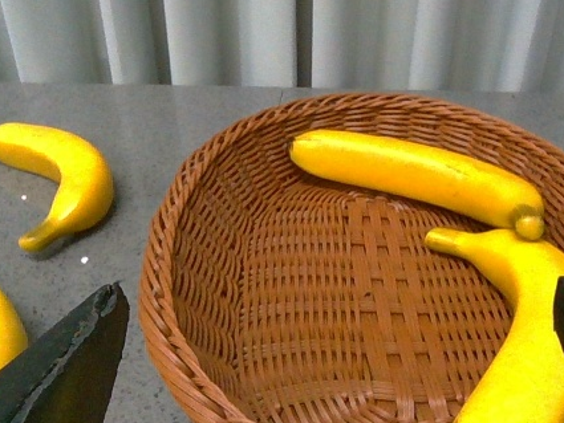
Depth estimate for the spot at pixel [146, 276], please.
242 mm
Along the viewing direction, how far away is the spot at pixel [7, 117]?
557 mm
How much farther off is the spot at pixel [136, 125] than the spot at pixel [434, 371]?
270 mm
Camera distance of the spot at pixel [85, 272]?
348 mm
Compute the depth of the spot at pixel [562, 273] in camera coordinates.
271 mm
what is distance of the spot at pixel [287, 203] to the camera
391 mm
